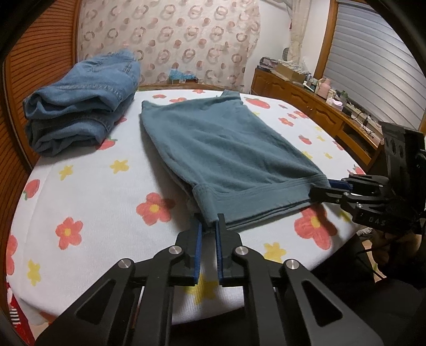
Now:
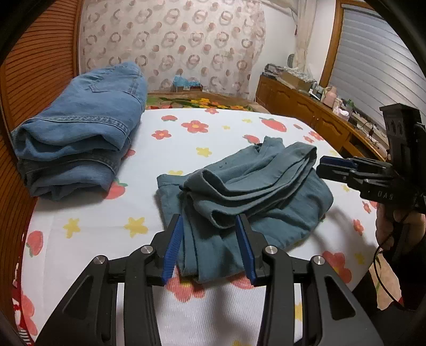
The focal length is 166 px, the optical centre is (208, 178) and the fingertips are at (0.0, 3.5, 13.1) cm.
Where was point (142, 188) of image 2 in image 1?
[129, 141]
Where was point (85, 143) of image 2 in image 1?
[85, 103]
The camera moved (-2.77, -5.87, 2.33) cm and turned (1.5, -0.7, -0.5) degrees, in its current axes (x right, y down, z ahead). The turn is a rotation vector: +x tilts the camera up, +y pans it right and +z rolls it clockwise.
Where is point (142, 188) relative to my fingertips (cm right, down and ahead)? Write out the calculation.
Match in image 1: (129, 141)
Lens distortion: too large to triangulate
Depth ~ 18.6 cm
Right of the camera ~ -7.9 cm
Down from the camera ~ 1.2 cm
Offset = (right, down, depth) - fingertips = (-7.9, 1.2, 18.6) - (0.0, 3.5, 13.1) = (-7.9, -2.3, 5.5) cm
Between the fingers? no
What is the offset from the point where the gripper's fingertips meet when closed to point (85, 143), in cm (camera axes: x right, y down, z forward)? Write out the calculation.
Match in image 1: (85, 103)
Lens distortion: too large to triangulate
Depth ~ 13.7 cm
Right of the camera ~ -13.1 cm
Down from the camera ~ -3.8 cm
Offset = (right, down, depth) - fingertips = (-13.1, -3.8, 13.7) - (0.0, 3.5, 13.1) = (-13.1, -7.3, 0.6) cm
Between the fingers? no
